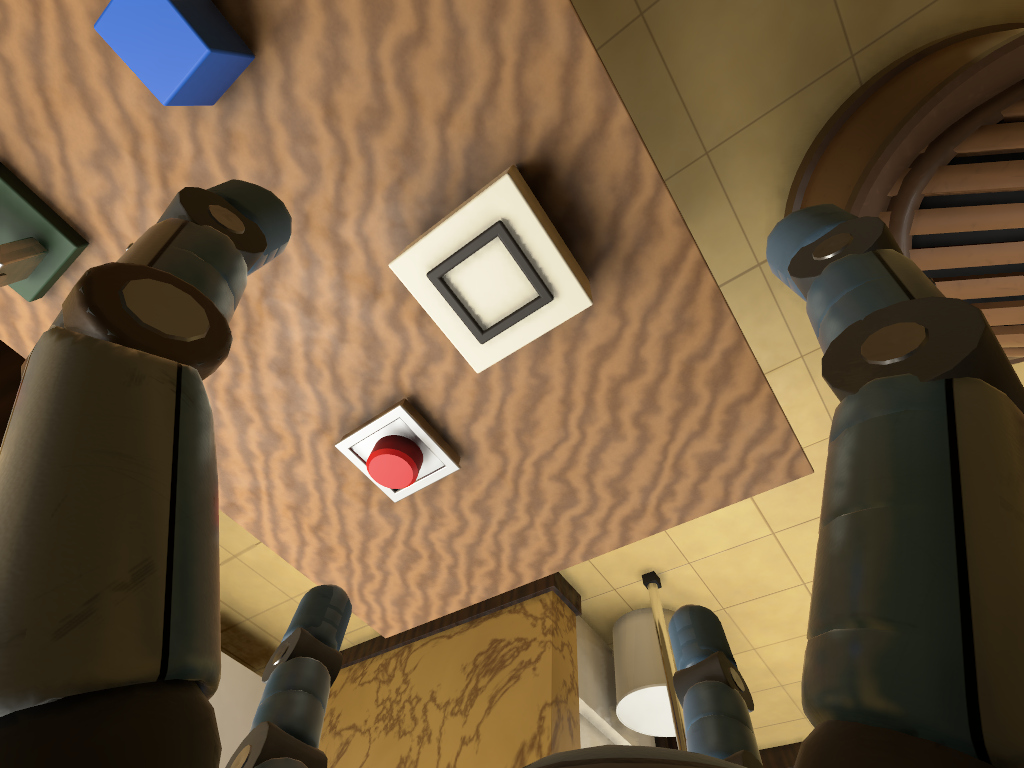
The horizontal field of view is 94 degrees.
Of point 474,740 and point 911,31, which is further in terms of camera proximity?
point 474,740

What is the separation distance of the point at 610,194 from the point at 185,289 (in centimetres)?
33.3

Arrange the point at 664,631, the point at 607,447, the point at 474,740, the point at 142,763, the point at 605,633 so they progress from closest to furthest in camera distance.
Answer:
the point at 142,763
the point at 607,447
the point at 474,740
the point at 664,631
the point at 605,633

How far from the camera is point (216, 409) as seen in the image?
0.497m

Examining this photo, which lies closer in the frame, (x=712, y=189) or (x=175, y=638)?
(x=175, y=638)

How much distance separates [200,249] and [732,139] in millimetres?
1189

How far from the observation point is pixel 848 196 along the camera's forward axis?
2.831 ft

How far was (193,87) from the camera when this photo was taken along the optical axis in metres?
0.311

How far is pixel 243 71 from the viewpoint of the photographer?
1.112 feet

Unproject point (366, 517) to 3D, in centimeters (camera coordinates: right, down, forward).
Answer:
(-17.2, 15.8, 56.2)

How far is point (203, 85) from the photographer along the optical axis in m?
0.317

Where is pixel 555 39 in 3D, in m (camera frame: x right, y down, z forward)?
(0.029, -0.228, 0.315)

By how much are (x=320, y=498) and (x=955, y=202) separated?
3.382 ft

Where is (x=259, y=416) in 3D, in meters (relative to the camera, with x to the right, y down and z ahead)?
(-0.264, 0.034, 0.497)

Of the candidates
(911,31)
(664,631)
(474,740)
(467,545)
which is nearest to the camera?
(467,545)

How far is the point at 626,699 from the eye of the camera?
1644 mm

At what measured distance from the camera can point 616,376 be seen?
0.439 metres

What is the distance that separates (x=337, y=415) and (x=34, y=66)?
0.345 m

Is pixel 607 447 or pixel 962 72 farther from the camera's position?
pixel 962 72

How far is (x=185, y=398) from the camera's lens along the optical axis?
2.70 inches

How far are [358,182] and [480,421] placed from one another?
23.9cm

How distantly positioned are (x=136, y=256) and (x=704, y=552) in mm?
1856

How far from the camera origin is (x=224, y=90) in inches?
13.48
